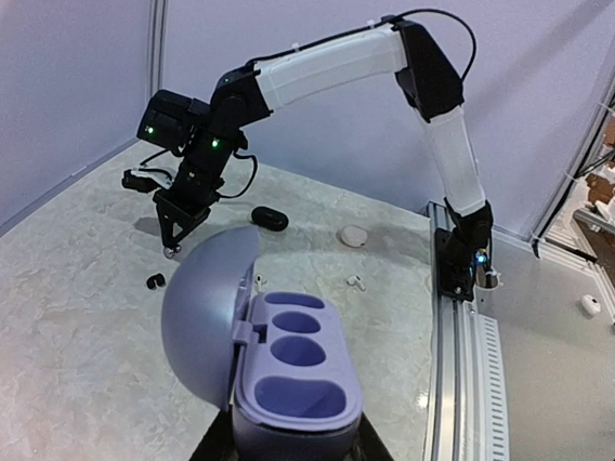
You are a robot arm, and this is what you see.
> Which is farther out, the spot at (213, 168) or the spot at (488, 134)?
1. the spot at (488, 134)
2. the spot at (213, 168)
1. the spot at (488, 134)
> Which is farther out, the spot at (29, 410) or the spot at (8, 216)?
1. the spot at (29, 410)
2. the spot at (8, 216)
2. the spot at (8, 216)
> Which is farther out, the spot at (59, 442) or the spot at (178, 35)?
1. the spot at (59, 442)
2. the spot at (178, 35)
2. the spot at (178, 35)
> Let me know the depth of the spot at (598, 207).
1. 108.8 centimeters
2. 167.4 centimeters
1. 108.8 centimeters
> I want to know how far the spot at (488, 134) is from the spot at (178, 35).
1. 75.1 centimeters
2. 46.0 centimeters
1. 75.1 centimeters
